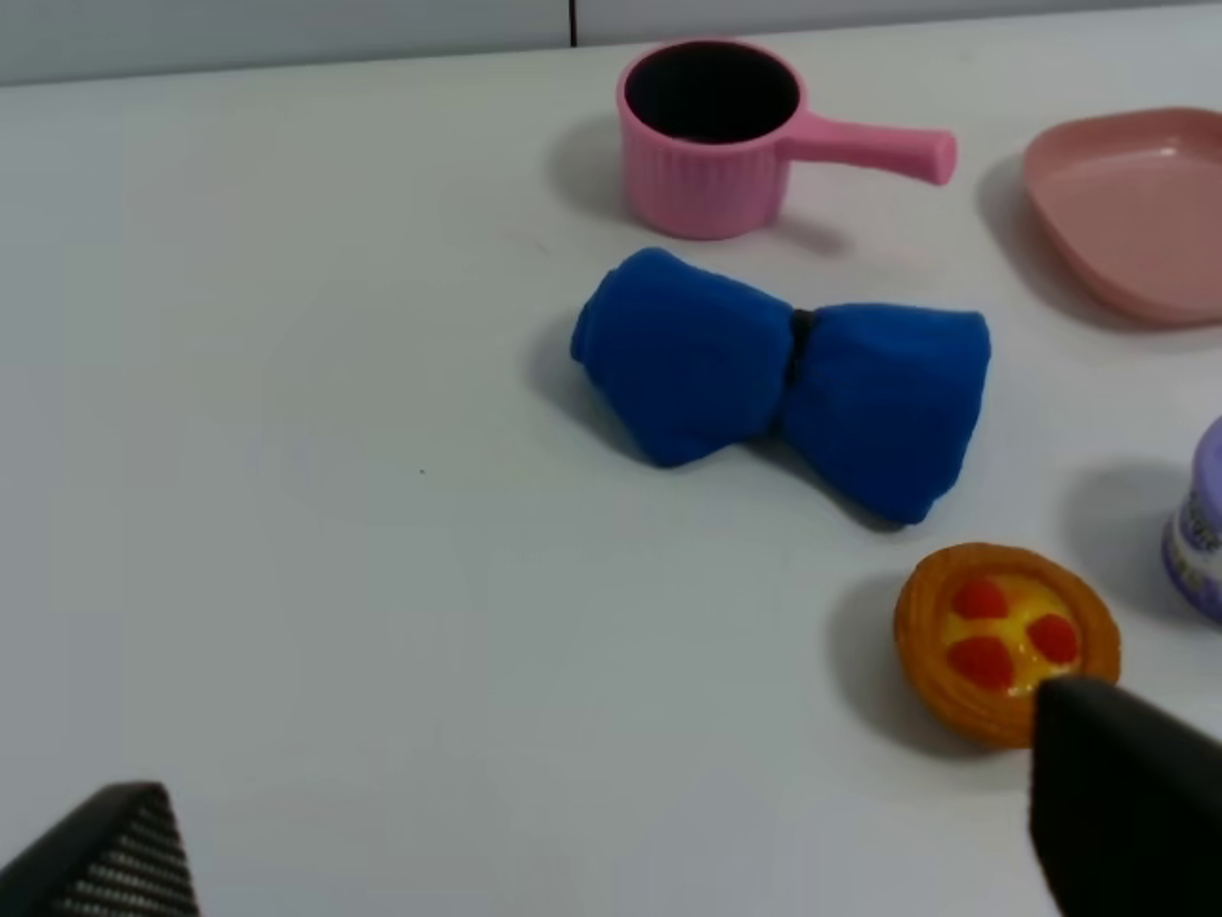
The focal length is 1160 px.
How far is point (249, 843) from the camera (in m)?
0.387
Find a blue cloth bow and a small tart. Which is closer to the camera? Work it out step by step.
Blue cloth bow: at (781, 383), depth ≈ 45.6 cm
Small tart: at (1005, 639), depth ≈ 38.8 cm
Comparison: 38.8 < 45.6
Answer: small tart
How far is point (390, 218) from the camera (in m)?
0.603
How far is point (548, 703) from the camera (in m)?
0.418
